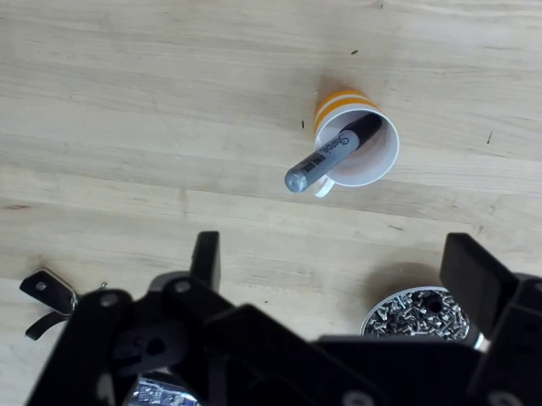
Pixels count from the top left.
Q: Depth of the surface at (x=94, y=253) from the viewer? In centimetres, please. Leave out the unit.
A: 52.9
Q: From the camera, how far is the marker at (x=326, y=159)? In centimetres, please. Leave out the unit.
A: 34.6
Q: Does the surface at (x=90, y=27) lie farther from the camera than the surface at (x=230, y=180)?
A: No
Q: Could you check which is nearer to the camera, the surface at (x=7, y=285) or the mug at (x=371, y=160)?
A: mug at (x=371, y=160)
